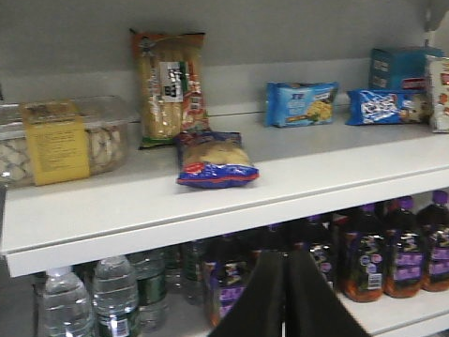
Prompt: Someone wants to drag the biscuit box at pixel (x=398, y=67) to the yellow label. Do they drag it right or left in the picture?
Response: Left

Prompt: Assuming the yellow label stays put, should the biscuit box at pixel (x=398, y=67) be carried down or up in the picture to reach it?
Response: Down

Prompt: From the camera's point of view, does the yellow label need to move closer or farther to get to the biscuit box at pixel (x=398, y=67)?
Response: Farther

